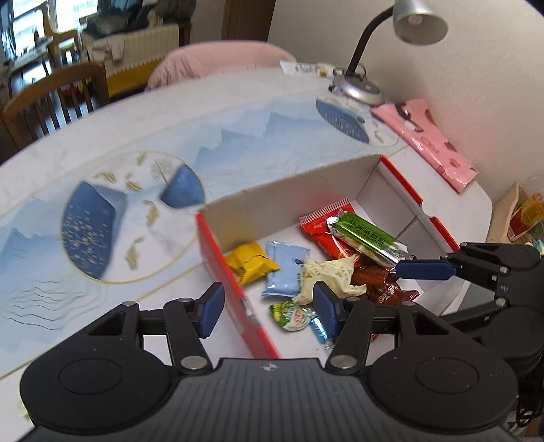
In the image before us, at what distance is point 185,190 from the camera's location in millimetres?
379

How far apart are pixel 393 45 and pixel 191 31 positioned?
1703 millimetres

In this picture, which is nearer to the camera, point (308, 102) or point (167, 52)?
point (308, 102)

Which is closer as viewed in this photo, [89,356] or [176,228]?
[89,356]

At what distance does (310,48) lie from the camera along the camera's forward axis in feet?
2.992

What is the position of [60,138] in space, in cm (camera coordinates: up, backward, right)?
(19.5, -39.7, -46.4)

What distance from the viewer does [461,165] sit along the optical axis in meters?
0.570

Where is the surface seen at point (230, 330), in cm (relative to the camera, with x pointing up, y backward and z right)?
(-12.2, -28.2, -4.5)

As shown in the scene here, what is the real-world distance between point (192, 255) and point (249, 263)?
0.269 ft

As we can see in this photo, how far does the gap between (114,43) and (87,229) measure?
5.549 feet

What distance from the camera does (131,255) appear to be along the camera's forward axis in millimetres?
307

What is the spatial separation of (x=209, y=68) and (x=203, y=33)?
1498 millimetres

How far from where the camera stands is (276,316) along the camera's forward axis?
0.282 m

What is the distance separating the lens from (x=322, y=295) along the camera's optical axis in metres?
0.126

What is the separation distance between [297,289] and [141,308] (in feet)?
0.632

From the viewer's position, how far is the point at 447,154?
0.596m

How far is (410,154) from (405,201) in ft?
1.053

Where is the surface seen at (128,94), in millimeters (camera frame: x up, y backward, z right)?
(999, -1514, -1057)

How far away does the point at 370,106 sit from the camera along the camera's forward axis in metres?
0.661

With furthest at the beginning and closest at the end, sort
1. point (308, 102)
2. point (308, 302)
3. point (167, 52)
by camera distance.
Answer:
point (167, 52) → point (308, 102) → point (308, 302)

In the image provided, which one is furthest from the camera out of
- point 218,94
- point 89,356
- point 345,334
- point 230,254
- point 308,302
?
point 218,94

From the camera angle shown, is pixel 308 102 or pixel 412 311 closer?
pixel 412 311

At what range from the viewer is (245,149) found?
45.3 cm
